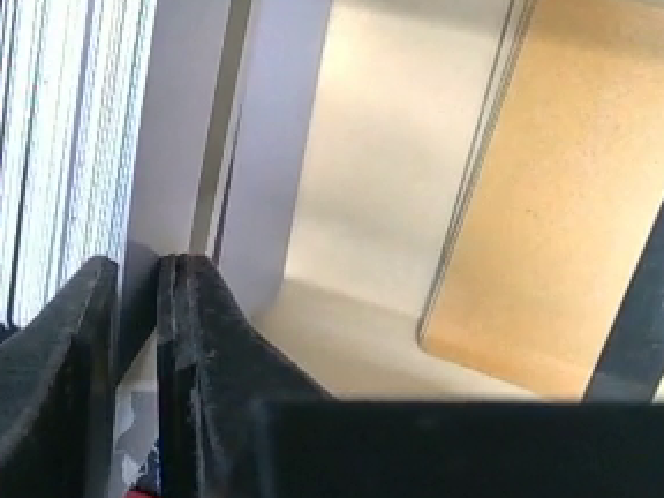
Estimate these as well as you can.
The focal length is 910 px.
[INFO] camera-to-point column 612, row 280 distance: 20.2 centimetres
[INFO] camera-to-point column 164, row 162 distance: 15.6 centimetres
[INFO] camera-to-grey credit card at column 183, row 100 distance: 15.6 centimetres
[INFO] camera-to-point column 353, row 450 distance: 3.5 centimetres
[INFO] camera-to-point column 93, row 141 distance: 15.1 centimetres
